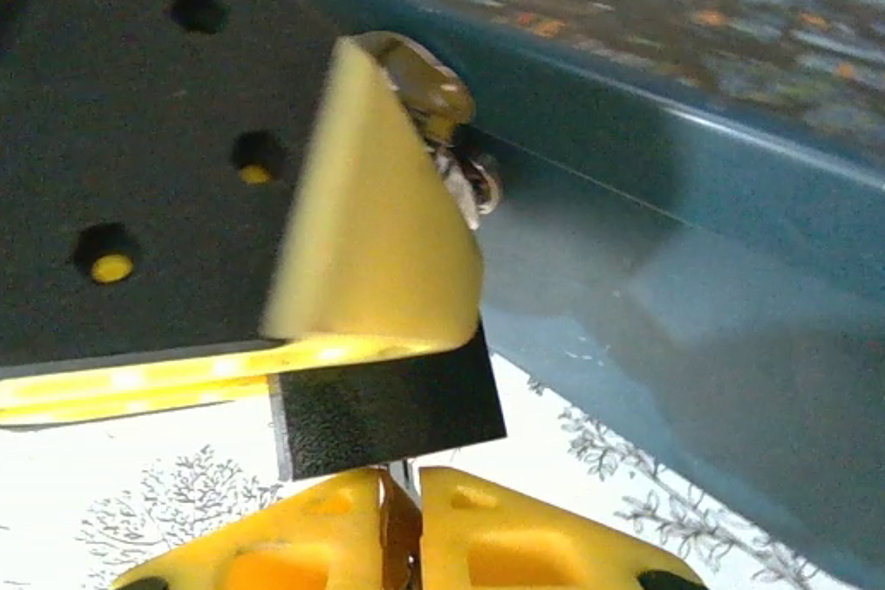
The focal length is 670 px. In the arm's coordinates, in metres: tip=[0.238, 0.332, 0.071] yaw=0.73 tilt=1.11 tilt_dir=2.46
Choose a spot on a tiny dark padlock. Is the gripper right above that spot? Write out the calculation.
Tiny dark padlock: pixel (384, 414)
Going straight down, the gripper lands at: (400, 503)
Gap right in the image ≈ 0.002 m
Gap up in the image ≈ 0.007 m
Image right, in the arm's axes = (cos(yaw), sin(yaw)) = (cos(0.73), sin(0.73)) = (0.745, 0.667)
Image up, in the arm's axes = (-sin(yaw), cos(yaw)) = (-0.667, 0.745)
Move = gap right × image right + gap up × image up = 0.002 × (0.745, 0.667) + 0.007 × (-0.667, 0.745) = (-0.003, 0.007) m
Goal = tip + move = (0.238, 0.332) + (-0.003, 0.007) = (0.235, 0.339) m
Length of the move = √((-0.003)² + 0.007²) = 0.008 m
Lined up (within 0.02 m)? 0.008 < 0.02, so yes
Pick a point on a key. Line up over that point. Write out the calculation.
Key: pixel (401, 532)
Going straight down, the gripper lands at: (400, 503)
Gap right in the image ≈ 0.002 m
Gap up in the image ≈ -0.006 m
Image right, in the arm's axes = (cos(yaw), sin(yaw)) = (cos(0.73), sin(0.73)) = (0.745, 0.667)
Image up, in the arm's axes = (-sin(yaw), cos(yaw)) = (-0.667, 0.745)
Move = gap right × image right + gap up × image up = 0.002 × (0.745, 0.667) + (-0.006) × (-0.667, 0.745) = (0.005, -0.003) m
Goal = tip + move = (0.238, 0.332) + (0.005, -0.003) = (0.243, 0.329) m
Length of the move = √(0.005² + (-0.003)²) = 0.006 m
Lined up to begin with (within 0.02 m)? 0.006 < 0.02, so yes
